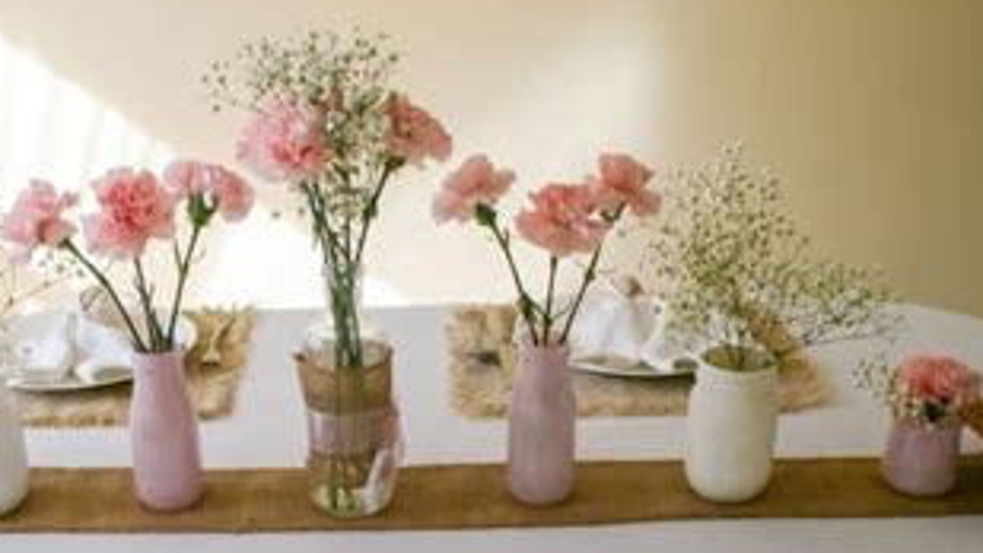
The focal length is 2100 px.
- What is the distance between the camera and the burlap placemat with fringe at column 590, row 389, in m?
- Approximately 2.075 m
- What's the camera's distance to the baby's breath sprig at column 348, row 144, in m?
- Approximately 1.693 m
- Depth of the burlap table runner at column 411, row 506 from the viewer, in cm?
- Approximately 186.3 cm
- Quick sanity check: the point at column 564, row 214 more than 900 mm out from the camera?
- Yes
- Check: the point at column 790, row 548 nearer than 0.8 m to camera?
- No
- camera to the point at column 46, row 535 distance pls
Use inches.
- Approximately 72.6 in
